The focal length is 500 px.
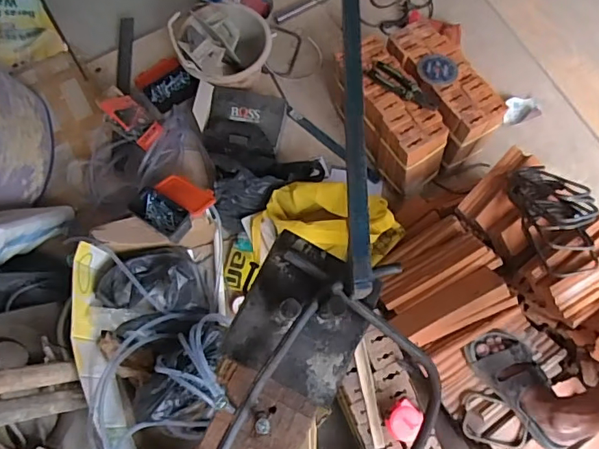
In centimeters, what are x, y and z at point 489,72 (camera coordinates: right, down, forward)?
(56.2, -44.8, 147.8)

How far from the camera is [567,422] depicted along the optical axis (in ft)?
2.90

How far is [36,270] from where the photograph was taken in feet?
3.73

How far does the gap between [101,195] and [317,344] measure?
1.17 meters

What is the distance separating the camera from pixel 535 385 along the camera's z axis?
941mm

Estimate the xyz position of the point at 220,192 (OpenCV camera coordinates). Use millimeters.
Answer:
(-203, -82, 1279)

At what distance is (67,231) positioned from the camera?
1324 mm

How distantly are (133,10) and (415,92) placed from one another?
959 mm

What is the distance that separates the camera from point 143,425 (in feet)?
3.36

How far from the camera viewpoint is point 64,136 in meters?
1.42

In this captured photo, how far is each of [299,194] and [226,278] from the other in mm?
287

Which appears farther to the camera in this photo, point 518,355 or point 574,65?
point 574,65

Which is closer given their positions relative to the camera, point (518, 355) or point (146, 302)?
point (518, 355)

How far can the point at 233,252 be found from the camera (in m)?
1.29

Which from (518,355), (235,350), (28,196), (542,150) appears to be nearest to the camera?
(235,350)

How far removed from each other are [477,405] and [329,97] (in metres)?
0.93

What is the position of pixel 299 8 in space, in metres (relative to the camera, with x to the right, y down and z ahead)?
(0.000, -0.672, 1.557)

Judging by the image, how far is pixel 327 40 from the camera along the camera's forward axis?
155.4 cm

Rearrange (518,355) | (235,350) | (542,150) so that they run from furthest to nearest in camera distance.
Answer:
1. (542,150)
2. (518,355)
3. (235,350)

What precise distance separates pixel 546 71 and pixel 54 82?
145.8 cm

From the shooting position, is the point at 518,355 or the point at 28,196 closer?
the point at 518,355

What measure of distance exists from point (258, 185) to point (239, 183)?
4.8cm

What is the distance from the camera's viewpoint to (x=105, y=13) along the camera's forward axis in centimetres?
158.2
